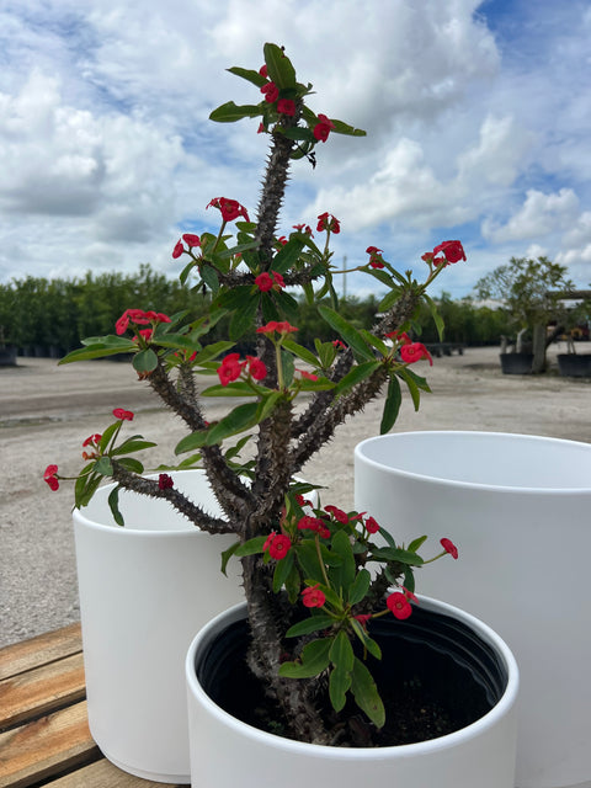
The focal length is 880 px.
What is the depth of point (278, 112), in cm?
79.9
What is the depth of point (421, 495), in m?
0.96
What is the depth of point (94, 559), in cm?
98.4
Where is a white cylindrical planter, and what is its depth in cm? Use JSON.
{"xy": [145, 621], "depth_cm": 96.9}
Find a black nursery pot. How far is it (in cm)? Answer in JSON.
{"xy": [404, 676], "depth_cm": 85.1}
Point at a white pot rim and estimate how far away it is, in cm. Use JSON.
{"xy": [362, 751], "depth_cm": 62.0}
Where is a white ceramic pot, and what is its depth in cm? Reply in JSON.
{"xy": [346, 765], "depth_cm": 61.7}
